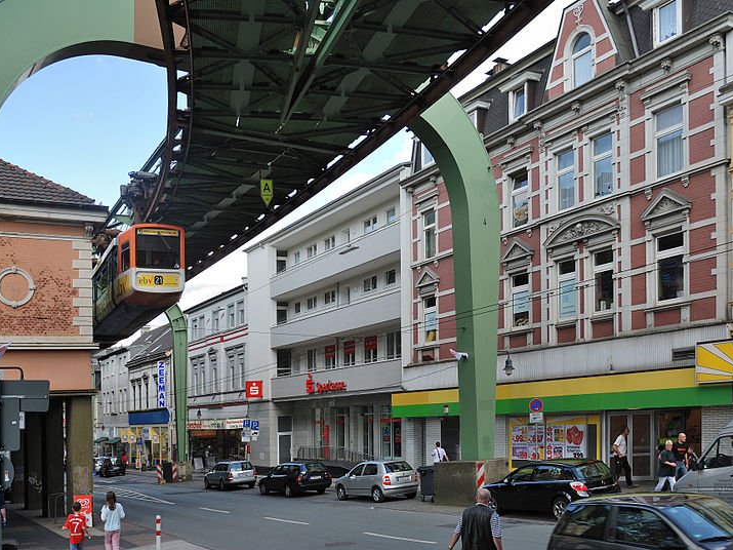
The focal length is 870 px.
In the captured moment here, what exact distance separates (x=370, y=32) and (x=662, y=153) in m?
13.5

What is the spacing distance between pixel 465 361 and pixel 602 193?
7758 millimetres

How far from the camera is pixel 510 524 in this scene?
66.9ft

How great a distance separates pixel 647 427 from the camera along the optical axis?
26.8 metres

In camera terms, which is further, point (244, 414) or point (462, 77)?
point (244, 414)

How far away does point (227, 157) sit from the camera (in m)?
23.0

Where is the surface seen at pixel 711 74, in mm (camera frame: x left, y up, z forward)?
(-9615, 5578, 24348)

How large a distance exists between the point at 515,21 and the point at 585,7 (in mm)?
15294

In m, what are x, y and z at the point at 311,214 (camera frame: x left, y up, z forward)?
(3.19, 3.45, 50.13)

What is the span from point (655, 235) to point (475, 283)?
5.91 m

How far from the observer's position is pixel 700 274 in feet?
80.2

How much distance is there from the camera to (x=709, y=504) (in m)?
9.29

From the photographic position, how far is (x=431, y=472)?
27.9 m

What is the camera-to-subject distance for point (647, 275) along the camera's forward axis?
86.0ft

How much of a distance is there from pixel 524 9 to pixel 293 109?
5396 millimetres

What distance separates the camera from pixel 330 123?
20.8 m

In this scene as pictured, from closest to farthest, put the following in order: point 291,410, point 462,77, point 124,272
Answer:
1. point 462,77
2. point 124,272
3. point 291,410

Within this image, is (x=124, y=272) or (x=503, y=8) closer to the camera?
(x=503, y=8)

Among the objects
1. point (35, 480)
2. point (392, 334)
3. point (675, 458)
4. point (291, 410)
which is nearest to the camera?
point (675, 458)

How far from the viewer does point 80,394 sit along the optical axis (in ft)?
78.7

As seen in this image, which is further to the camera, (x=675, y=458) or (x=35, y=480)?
(x=35, y=480)

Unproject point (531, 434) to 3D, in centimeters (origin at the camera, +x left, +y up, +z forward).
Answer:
(-593, -573, 3139)

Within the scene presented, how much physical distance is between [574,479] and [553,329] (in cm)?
1026
